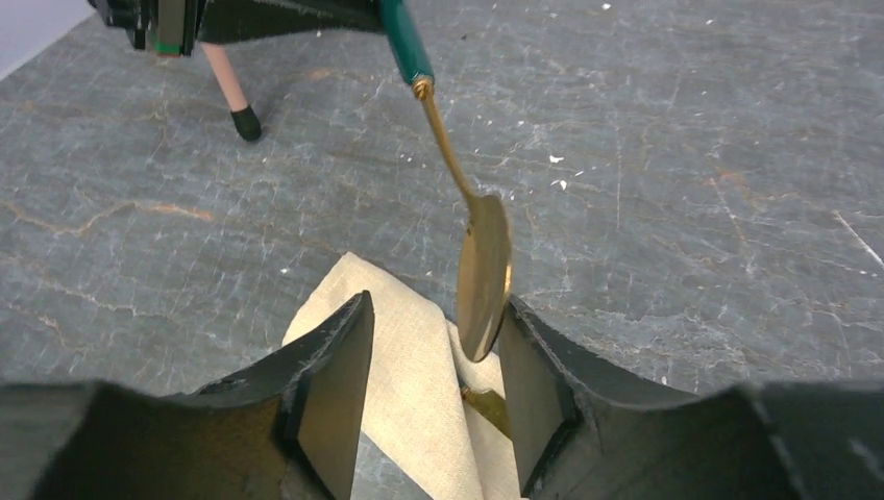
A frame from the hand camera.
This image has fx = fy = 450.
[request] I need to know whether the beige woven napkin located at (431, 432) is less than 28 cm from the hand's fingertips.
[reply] Yes
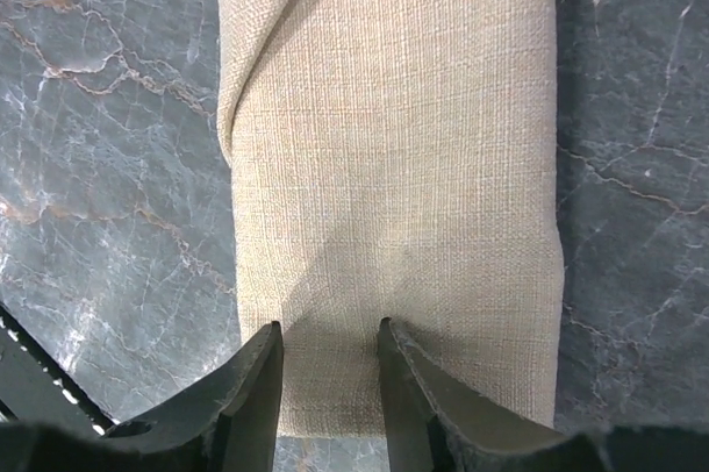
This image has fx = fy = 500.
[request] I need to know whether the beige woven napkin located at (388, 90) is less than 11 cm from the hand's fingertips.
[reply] Yes
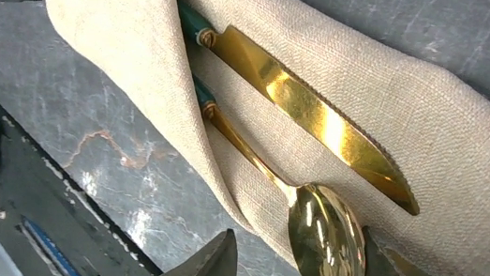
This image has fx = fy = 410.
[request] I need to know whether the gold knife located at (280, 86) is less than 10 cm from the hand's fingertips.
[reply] Yes
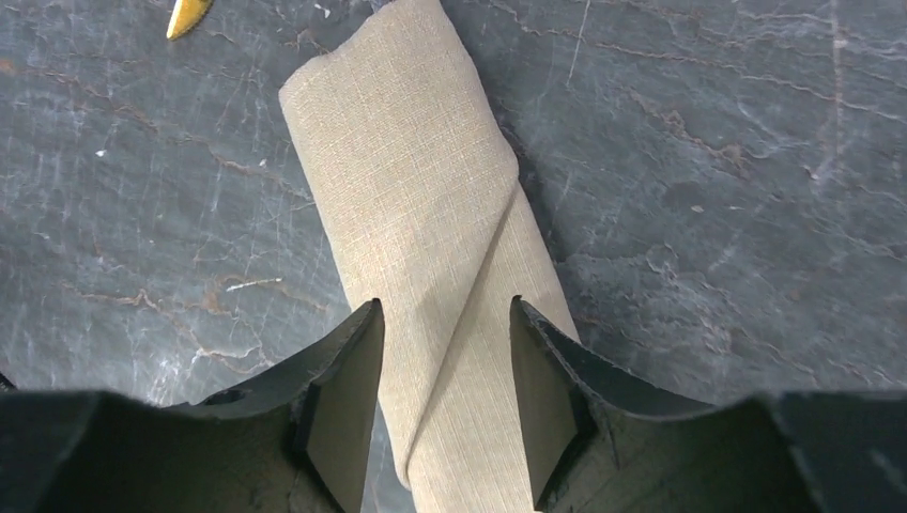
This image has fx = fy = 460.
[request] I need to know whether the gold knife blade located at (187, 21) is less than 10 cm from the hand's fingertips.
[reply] No
